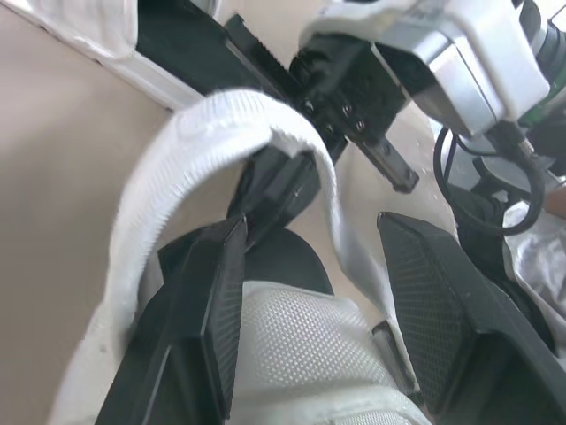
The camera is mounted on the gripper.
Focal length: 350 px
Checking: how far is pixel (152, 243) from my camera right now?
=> 68 millimetres
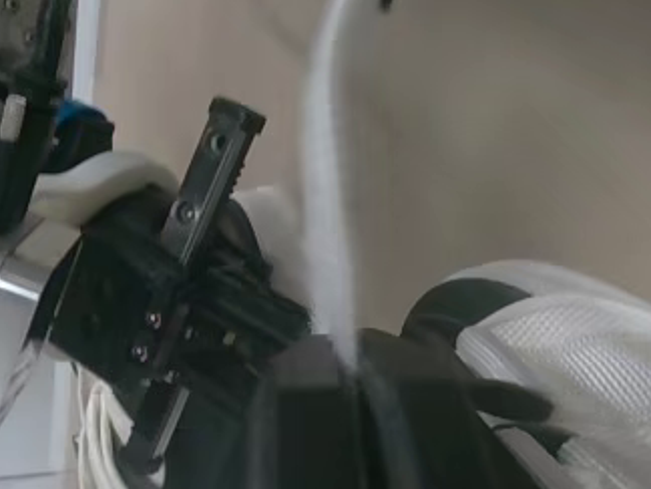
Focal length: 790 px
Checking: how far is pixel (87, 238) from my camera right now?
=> 194 millimetres
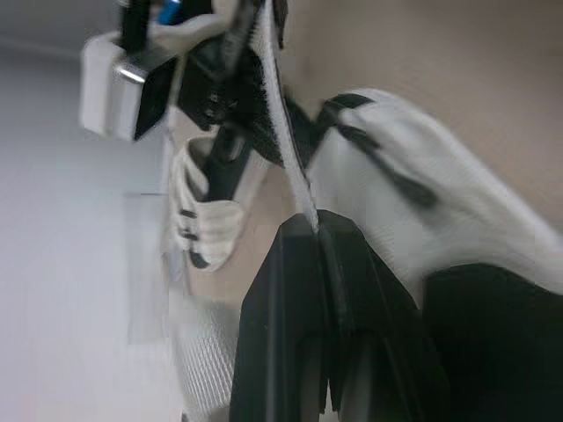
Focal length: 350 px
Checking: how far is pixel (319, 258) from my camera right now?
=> 70 millimetres
